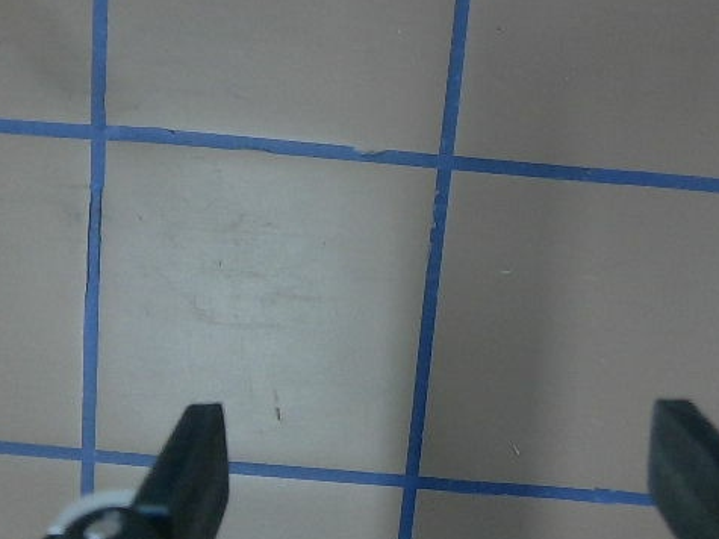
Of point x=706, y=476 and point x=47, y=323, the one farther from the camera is point x=47, y=323.
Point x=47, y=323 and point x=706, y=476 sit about 46 centimetres from each other.
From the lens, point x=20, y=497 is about 51 centimetres away.
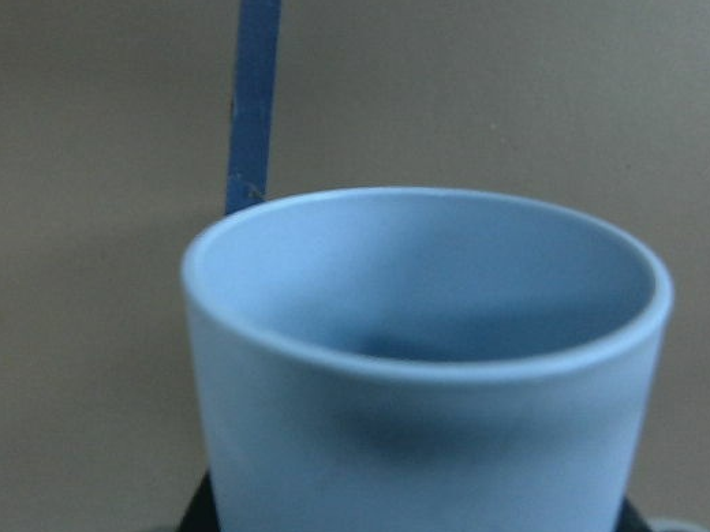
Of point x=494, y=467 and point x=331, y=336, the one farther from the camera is point x=331, y=336.
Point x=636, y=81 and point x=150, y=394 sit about 16 centimetres from each other.
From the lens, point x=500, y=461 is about 10 centimetres away.
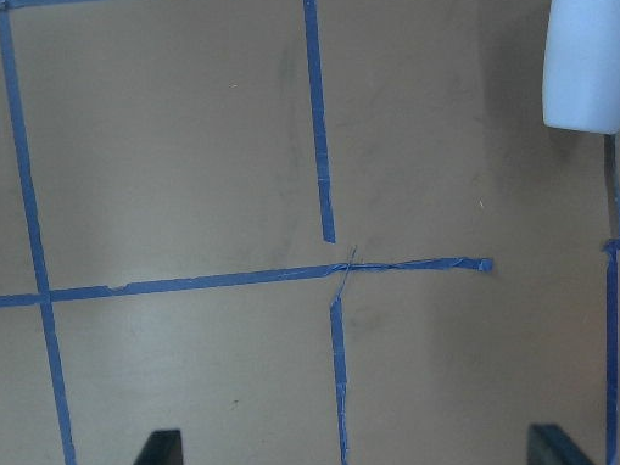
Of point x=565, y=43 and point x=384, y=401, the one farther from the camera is point x=384, y=401.
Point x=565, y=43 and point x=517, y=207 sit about 13 centimetres from each other.
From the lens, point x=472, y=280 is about 49 centimetres away.
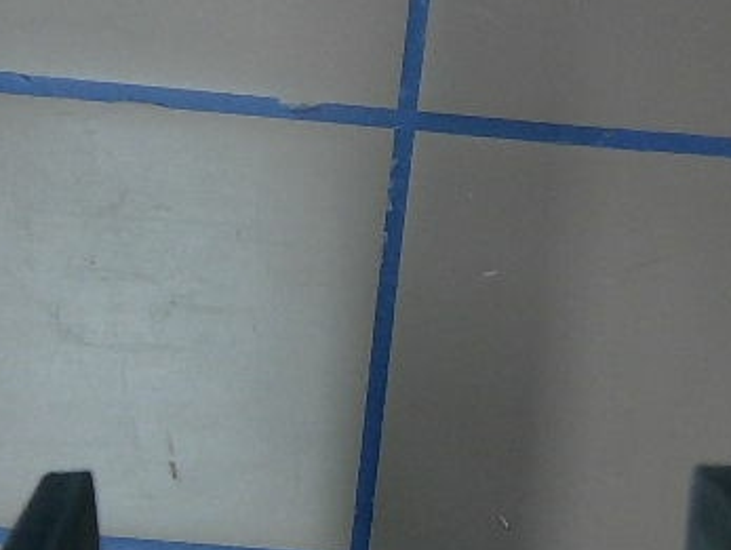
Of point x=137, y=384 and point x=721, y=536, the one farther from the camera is point x=137, y=384.
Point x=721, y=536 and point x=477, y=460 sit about 38 centimetres from each other.
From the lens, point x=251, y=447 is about 49 centimetres away.
